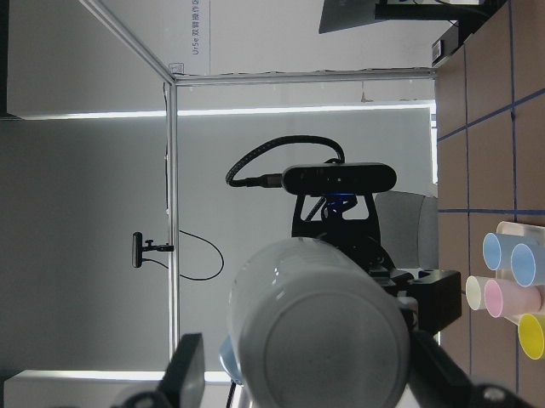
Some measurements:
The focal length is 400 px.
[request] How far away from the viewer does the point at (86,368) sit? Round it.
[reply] Seen from the camera, the point at (86,368) lies at a depth of 2.7 meters.
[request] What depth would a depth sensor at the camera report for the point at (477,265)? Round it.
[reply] The point at (477,265) appears at a camera distance of 1.1 meters.
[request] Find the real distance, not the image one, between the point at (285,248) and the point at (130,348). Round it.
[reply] Going straight from the point at (285,248) to the point at (130,348) covers 2.8 meters.
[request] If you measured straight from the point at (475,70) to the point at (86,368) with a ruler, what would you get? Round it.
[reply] The segment joining the point at (475,70) and the point at (86,368) has a length of 2.8 meters.
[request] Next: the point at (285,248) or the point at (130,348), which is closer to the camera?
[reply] Of the point at (285,248) and the point at (130,348), the one in front from the camera's view is the point at (285,248).
